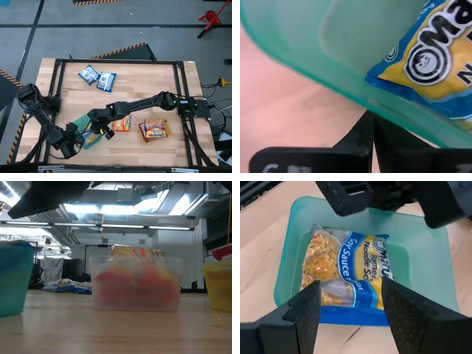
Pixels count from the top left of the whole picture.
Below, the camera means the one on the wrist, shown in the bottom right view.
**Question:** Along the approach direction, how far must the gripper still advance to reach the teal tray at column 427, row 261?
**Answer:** approximately 0.155 m

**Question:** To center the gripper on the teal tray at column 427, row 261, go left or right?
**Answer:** right

